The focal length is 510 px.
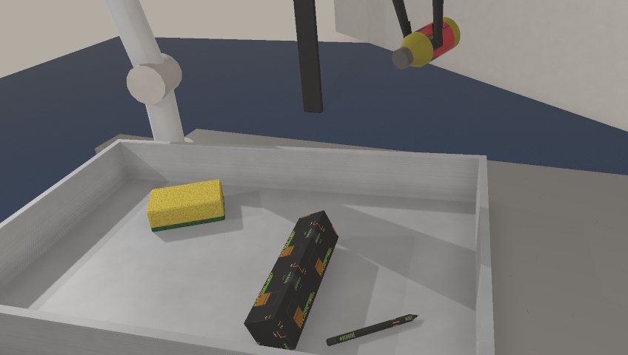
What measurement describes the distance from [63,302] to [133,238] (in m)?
0.137

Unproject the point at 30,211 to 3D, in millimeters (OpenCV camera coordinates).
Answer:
(-384, 46, 694)

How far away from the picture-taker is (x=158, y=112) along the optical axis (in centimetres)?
87.5

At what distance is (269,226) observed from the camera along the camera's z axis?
73.3cm

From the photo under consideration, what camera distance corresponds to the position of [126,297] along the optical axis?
62.2cm

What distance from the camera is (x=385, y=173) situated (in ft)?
2.500

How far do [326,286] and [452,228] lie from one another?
201 mm

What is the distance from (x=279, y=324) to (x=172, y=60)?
0.557m

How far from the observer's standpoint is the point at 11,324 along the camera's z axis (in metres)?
0.512

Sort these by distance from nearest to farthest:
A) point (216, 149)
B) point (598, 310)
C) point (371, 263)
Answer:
point (598, 310) < point (371, 263) < point (216, 149)

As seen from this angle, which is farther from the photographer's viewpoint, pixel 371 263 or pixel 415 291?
pixel 371 263

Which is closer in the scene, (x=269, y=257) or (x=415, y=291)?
(x=415, y=291)

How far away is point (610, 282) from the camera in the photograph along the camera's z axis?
0.583 m

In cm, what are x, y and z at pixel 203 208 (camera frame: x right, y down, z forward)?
(-16.0, 4.6, 74.2)

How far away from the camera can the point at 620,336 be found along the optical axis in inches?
20.20

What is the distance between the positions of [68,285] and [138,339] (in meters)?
0.238

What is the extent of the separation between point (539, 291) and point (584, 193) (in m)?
0.244

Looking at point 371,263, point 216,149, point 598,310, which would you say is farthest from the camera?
point 216,149

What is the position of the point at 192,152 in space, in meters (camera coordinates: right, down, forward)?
(-0.198, -0.041, 0.838)

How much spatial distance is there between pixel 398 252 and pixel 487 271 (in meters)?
0.166

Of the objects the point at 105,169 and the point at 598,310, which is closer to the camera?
the point at 598,310

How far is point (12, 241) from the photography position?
669 mm

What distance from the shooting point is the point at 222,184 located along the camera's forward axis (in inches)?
33.60
